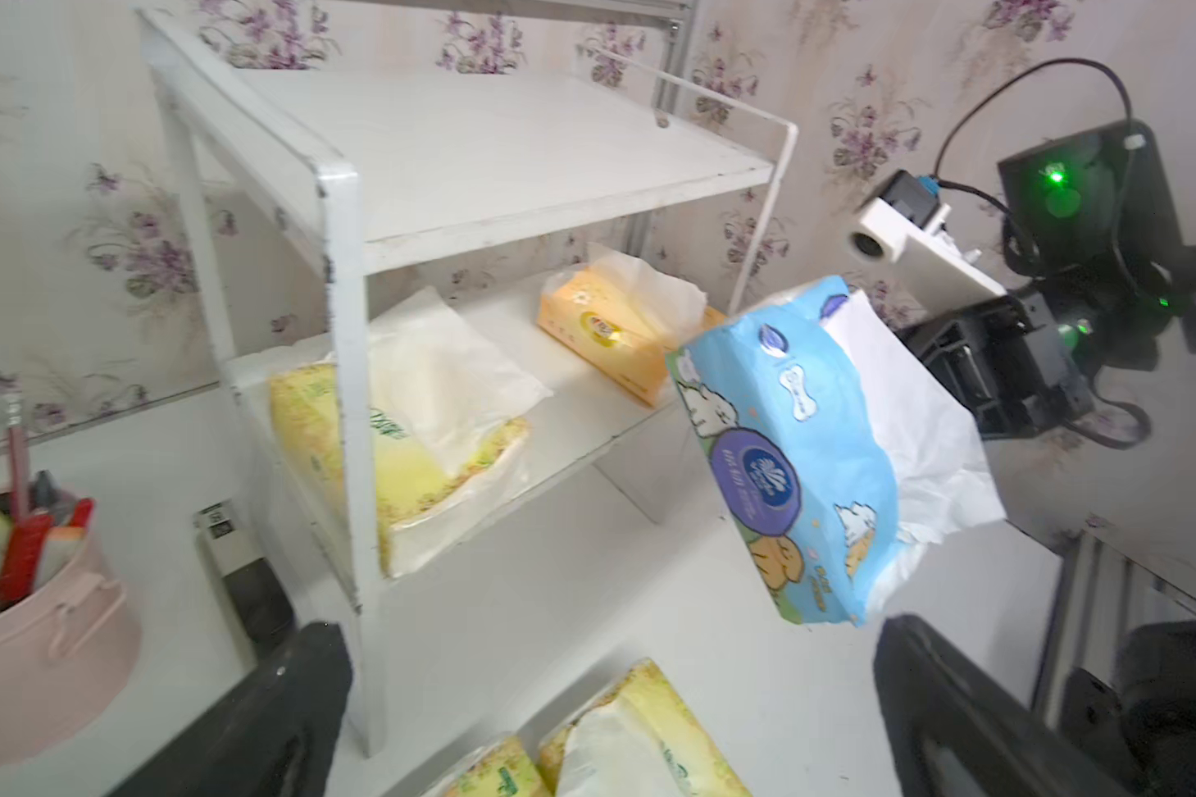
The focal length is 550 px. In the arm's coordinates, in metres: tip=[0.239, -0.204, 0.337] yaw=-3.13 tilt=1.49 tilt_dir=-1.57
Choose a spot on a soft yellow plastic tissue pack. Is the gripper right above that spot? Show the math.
Soft yellow plastic tissue pack: pixel (666, 715)
Where the gripper would land: below the picture
Gap right in the picture ≈ 0.089 m
Gap up in the picture ≈ 0.126 m
Picture right, in the arm's axes = (cos(yaw), sin(yaw)) = (cos(-3.13), sin(-3.13)) = (-1.000, -0.012)
Picture up, in the arm's axes = (-sin(yaw), cos(yaw)) = (0.012, -1.000)
Move = gap right · picture right + gap up · picture up = 0.089 · (-1.000, -0.012) + 0.126 · (0.012, -1.000) = (-0.087, -0.127) m
Target = tip + move = (0.239, -0.204) + (-0.087, -0.127) = (0.152, -0.331) m
Length of the move = √((-0.087)² + (-0.127)²) = 0.154 m
Lined up (within 0.02 m)? 0.154 ≥ 0.02, so no
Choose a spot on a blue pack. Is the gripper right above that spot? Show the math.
Blue pack: pixel (765, 376)
Where the gripper would land: below the picture
Gap right in the picture ≈ 0.073 m
Gap up in the picture ≈ 0.139 m
Picture right, in the arm's axes = (cos(yaw), sin(yaw)) = (cos(-3.13), sin(-3.13)) = (-1.000, -0.012)
Picture up, in the arm's axes = (-sin(yaw), cos(yaw)) = (0.012, -1.000)
Move = gap right · picture right + gap up · picture up = 0.073 · (-1.000, -0.012) + 0.139 · (0.012, -1.000) = (-0.071, -0.140) m
Target = tip + move = (0.239, -0.204) + (-0.071, -0.140) = (0.168, -0.344) m
Length of the move = √((-0.071)² + (-0.140)²) = 0.157 m
Lined up (within 0.02 m)? 0.157 ≥ 0.02, so no
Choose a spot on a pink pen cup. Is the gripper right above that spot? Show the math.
Pink pen cup: pixel (5, 684)
Where the gripper would land: below the picture
Gap right in the picture ≈ -0.269 m
Gap up in the picture ≈ 0.099 m
Picture right, in the arm's axes = (cos(yaw), sin(yaw)) = (cos(-3.13), sin(-3.13)) = (-1.000, -0.012)
Picture up, in the arm's axes = (-sin(yaw), cos(yaw)) = (0.012, -1.000)
Move = gap right · picture right + gap up · picture up = -0.269 · (-1.000, -0.012) + 0.099 · (0.012, -1.000) = (0.270, -0.096) m
Target = tip + move = (0.239, -0.204) + (0.270, -0.096) = (0.509, -0.300) m
Length of the move = √(0.270² + (-0.096)²) = 0.287 m
Lined up (within 0.02 m)? 0.287 ≥ 0.02, so no
